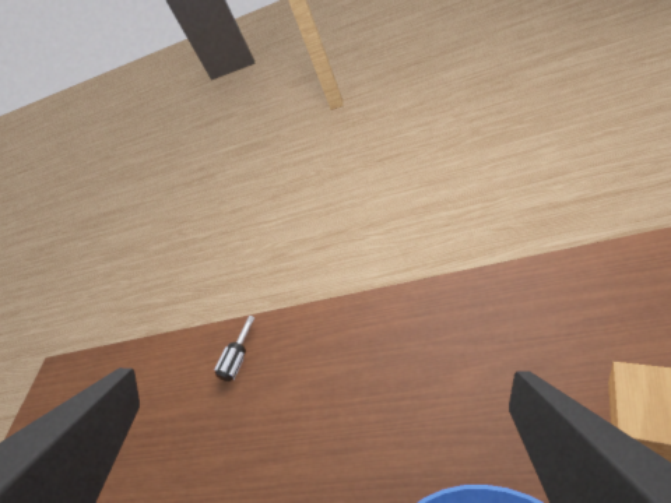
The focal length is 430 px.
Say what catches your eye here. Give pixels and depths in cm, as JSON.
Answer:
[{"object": "screwdriver", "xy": [234, 355], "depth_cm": 54.1}, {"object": "block", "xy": [654, 410], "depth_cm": 34.3}]

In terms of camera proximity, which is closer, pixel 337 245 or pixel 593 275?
pixel 593 275

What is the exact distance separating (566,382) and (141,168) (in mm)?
2710

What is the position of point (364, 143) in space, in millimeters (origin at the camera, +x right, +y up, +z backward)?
(129, 500, -1998)

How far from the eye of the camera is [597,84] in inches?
67.72

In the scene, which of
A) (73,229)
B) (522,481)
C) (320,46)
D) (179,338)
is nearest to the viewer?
(522,481)

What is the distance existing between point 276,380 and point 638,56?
1996mm

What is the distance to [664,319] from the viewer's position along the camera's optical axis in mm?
425

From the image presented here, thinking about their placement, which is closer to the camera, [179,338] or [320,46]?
[179,338]

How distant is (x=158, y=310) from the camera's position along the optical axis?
5.604 feet

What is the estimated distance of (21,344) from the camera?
6.124 feet

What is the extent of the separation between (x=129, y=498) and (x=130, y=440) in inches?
2.75

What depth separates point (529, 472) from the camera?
37.8 centimetres

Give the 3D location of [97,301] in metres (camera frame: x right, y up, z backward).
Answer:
(-1.059, -0.220, -1.890)

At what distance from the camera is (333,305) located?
57.0 centimetres

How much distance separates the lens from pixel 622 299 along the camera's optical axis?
451 mm

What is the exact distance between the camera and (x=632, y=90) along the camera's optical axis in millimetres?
1633

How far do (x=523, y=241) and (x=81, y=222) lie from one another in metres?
2.30
